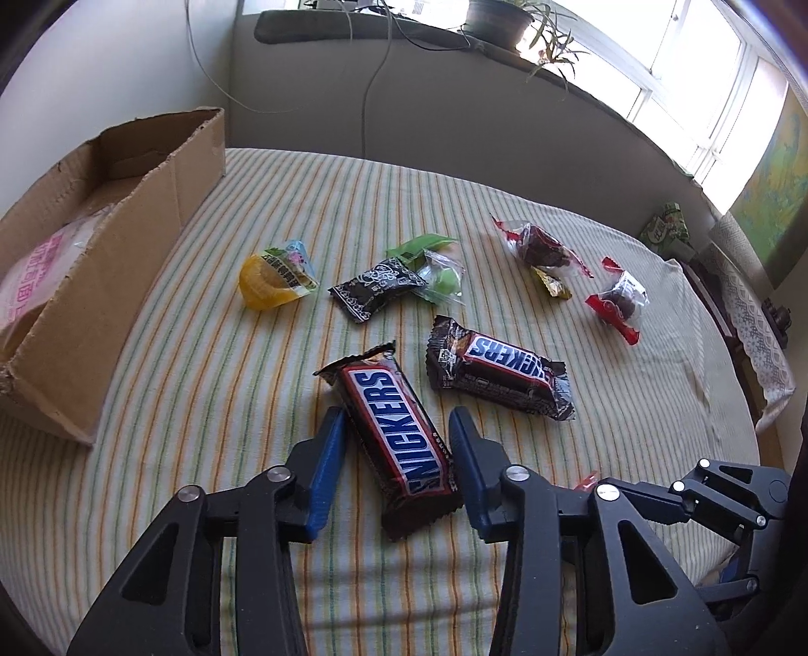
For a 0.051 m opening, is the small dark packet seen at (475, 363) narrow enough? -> yes
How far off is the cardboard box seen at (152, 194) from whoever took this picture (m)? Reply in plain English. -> From where the picture was taken, the cardboard box seen at (152, 194) is about 0.11 m away.
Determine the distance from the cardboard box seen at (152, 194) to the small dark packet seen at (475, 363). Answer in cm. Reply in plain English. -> In the real scene, the cardboard box seen at (152, 194) and the small dark packet seen at (475, 363) are separated by 19 cm, point to point.
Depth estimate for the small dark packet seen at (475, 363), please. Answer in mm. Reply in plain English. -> The camera sees the small dark packet seen at (475, 363) at a depth of 139 mm.
